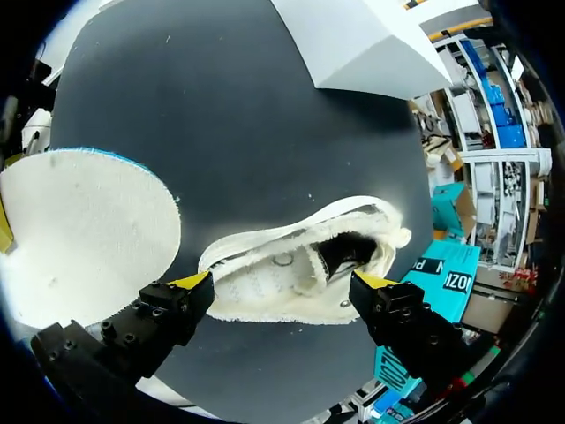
**Question:** what is distance between the shoe near (300, 269) and the spot at (274, 276)
Give it in centimeters. Just the number.
**Answer:** 3.2

**Question:** Which is further into the scene, the spot at (207, 285) or the spot at (274, 276)?
**Answer:** spot at (274, 276)

**Question:** Compute the depth of the spot at (384, 162) in camera coordinates. Give it in centimeters. Just the number.
**Answer:** 27.8

**Question:** How far are the spot at (207, 285) and the spot at (307, 205) from each other in centimeters? Just the number.
**Answer:** 15.3

**Question:** Depth to the shoe near (300, 269), please. Give it in centimeters. Just the number.
**Answer:** 20.5

